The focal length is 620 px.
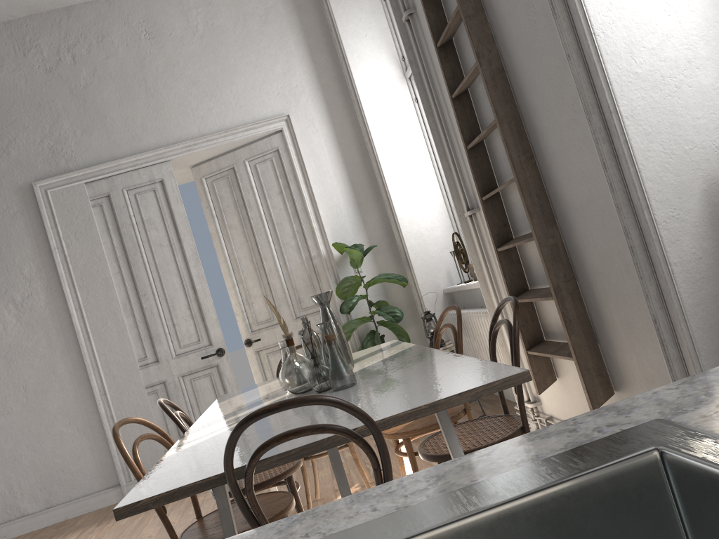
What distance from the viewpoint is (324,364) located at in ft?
8.84

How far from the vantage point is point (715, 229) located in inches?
75.4

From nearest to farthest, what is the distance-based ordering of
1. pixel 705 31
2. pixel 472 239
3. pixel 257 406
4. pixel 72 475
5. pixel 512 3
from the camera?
pixel 705 31
pixel 512 3
pixel 257 406
pixel 472 239
pixel 72 475

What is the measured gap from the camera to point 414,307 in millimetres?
5875

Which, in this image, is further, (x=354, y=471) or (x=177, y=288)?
(x=177, y=288)

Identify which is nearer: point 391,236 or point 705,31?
point 705,31

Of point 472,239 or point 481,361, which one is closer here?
point 481,361

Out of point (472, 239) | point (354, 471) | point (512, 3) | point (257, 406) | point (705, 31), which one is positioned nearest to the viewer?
point (705, 31)

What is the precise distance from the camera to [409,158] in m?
5.59

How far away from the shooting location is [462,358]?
7.16ft

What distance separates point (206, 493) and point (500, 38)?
3877 mm

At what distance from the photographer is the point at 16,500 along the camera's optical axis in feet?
17.7

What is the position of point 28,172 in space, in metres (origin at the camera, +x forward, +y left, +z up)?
(5.59, 2.97, 0.91)

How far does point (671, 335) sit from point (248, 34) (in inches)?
199

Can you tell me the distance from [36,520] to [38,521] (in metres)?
0.02

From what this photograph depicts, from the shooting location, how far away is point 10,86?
5.62 meters

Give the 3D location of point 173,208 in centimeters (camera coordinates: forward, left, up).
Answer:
(572, 171, 61)

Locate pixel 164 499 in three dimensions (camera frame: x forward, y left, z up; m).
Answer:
(1.52, 0.48, -0.55)

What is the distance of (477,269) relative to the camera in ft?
11.9

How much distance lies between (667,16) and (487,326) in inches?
99.2

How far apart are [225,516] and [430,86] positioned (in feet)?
8.28

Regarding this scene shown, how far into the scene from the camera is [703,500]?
0.34m

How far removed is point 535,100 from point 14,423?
516cm
